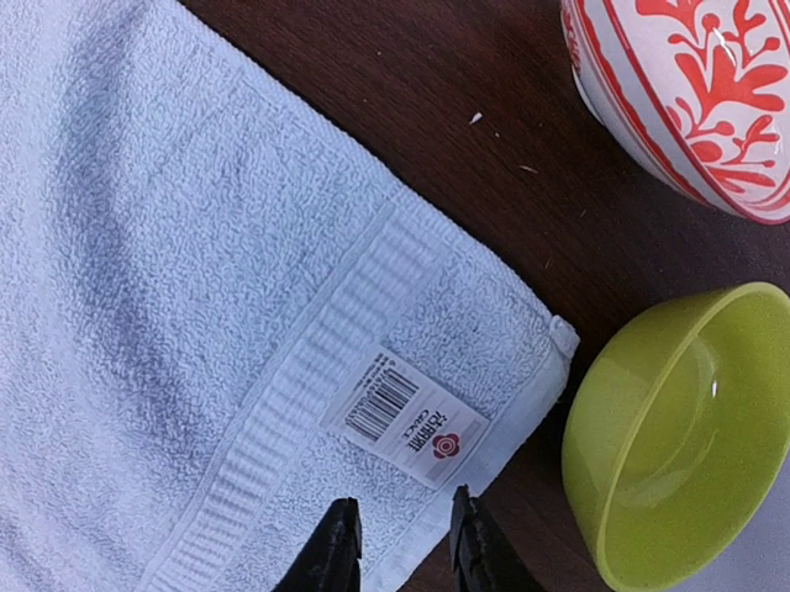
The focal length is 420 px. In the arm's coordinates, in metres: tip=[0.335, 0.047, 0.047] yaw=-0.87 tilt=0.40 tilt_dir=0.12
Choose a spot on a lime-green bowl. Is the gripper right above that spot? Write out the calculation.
Lime-green bowl: pixel (675, 440)
Spot straight below the gripper: (382, 455)
Gap right in the picture ≈ 0.123 m
Gap up in the picture ≈ -0.014 m (as if seen from straight overhead; perspective puts the point's pixel above the landing spot)
Picture right, in the arm's axes = (cos(yaw), sin(yaw)) = (cos(-0.87), sin(-0.87)) = (0.645, -0.764)
Picture up, in the arm's axes = (-sin(yaw), cos(yaw)) = (0.764, 0.645)
Move = gap right × picture right + gap up × picture up = 0.123 × (0.645, -0.764) + (-0.014) × (0.764, 0.645) = (0.069, -0.103) m
New position = tip + move = (0.335, 0.047) + (0.069, -0.103) = (0.404, -0.056) m
Distance to move = √(0.069² + (-0.103)²) = 0.124 m
Lined up (within 0.02 m)? 0.124 ≥ 0.02, so no
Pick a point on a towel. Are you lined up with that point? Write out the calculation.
Towel: pixel (210, 255)
Spot straight below the gripper: (382, 455)
Gap right in the picture ≈ -0.048 m
Gap up in the picture ≈ 0.065 m
Picture right, in the arm's axes = (cos(yaw), sin(yaw)) = (cos(-0.87), sin(-0.87)) = (0.645, -0.764)
Picture up, in the arm's axes = (-sin(yaw), cos(yaw)) = (0.764, 0.645)
Move = gap right × picture right + gap up × picture up = -0.048 × (0.645, -0.764) + 0.065 × (0.764, 0.645) = (0.019, 0.079) m
New position = tip + move = (0.335, 0.047) + (0.019, 0.079) = (0.354, 0.126) m
Distance to move = √(0.019² + 0.079²) = 0.081 m
Lined up (within 0.02 m)? 0.081 ≥ 0.02, so no
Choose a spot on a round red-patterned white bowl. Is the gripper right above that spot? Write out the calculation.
Round red-patterned white bowl: pixel (684, 79)
Spot straight below the gripper: (382, 455)
Gap right in the picture ≈ 0.116 m
Gap up in the picture ≈ 0.133 m
Picture right, in the arm's axes = (cos(yaw), sin(yaw)) = (cos(-0.87), sin(-0.87)) = (0.645, -0.764)
Picture up, in the arm's axes = (-sin(yaw), cos(yaw)) = (0.764, 0.645)
Move = gap right × picture right + gap up × picture up = 0.116 × (0.645, -0.764) + 0.133 × (0.764, 0.645) = (0.176, -0.003) m
New position = tip + move = (0.335, 0.047) + (0.176, -0.003) = (0.511, 0.044) m
Distance to move = √(0.176² + (-0.003)²) = 0.176 m
Lined up (within 0.02 m)? 0.176 ≥ 0.02, so no
